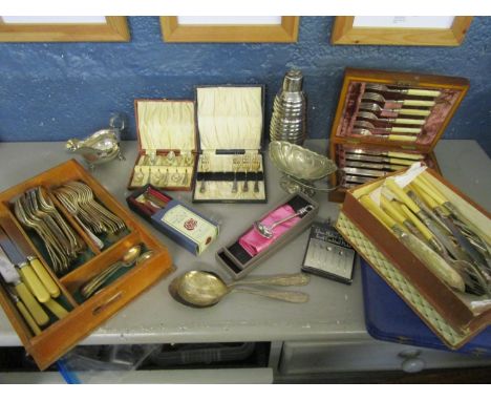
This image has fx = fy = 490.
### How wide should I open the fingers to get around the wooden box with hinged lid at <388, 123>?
about 274mm

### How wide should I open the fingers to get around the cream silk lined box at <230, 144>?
about 129mm

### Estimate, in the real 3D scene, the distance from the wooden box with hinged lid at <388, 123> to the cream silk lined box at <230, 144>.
about 333mm

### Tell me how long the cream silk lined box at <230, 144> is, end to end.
about 243mm

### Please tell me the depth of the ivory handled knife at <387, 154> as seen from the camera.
about 1033mm

